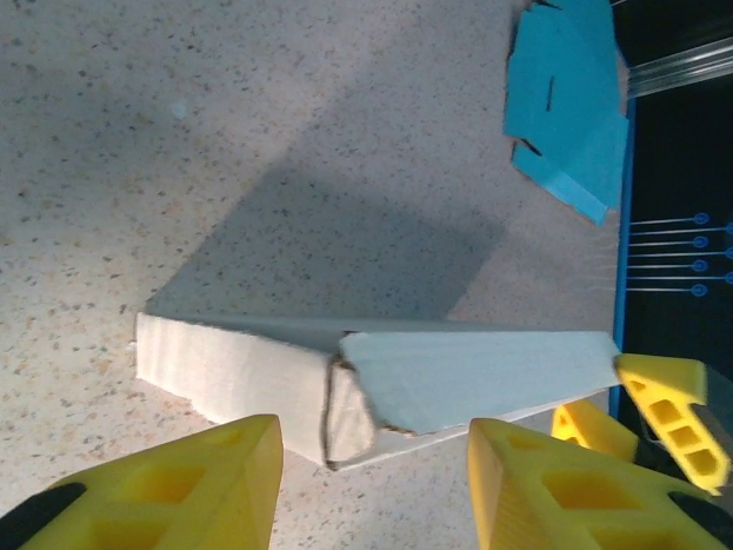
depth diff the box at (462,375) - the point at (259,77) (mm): -113
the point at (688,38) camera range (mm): 690
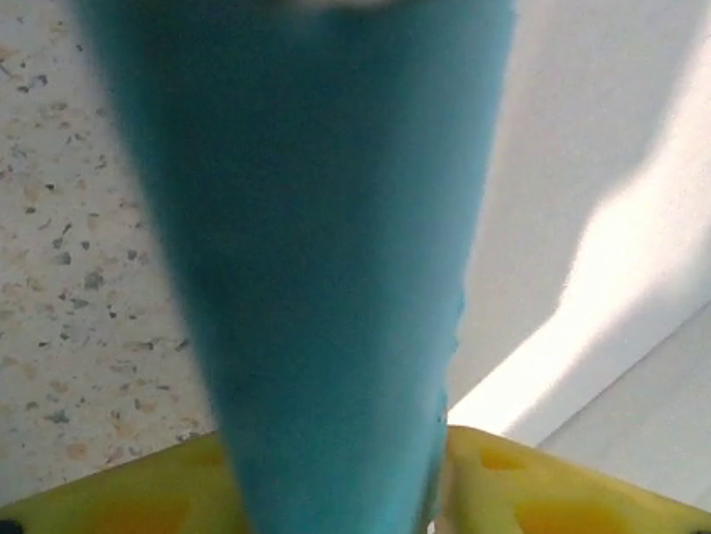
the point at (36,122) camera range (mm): 131
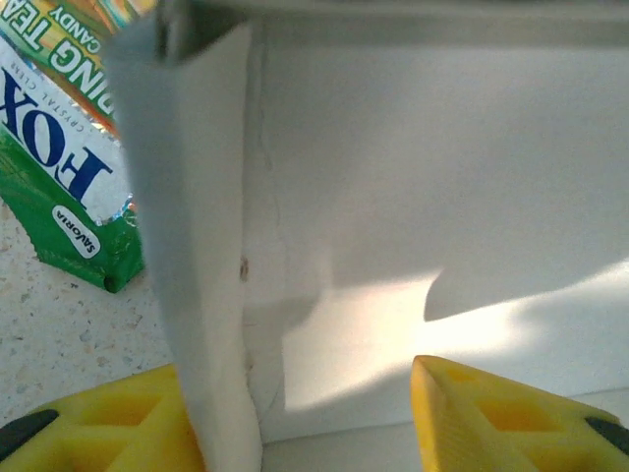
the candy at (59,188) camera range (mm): 145
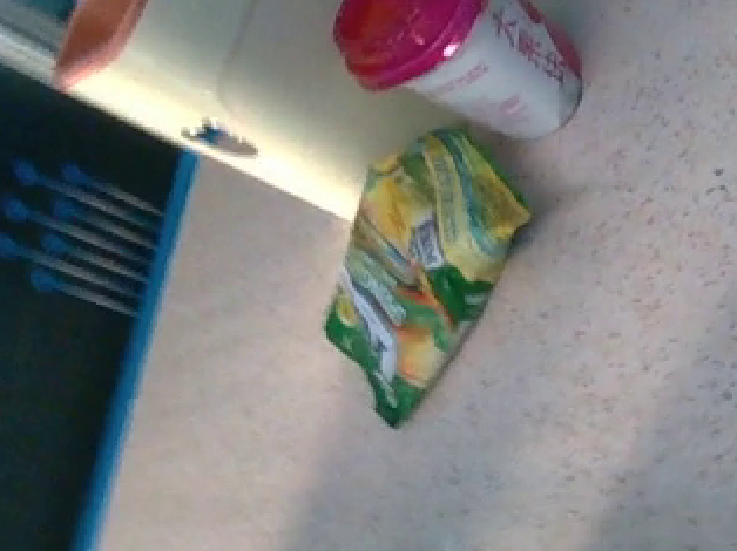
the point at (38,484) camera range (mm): 855
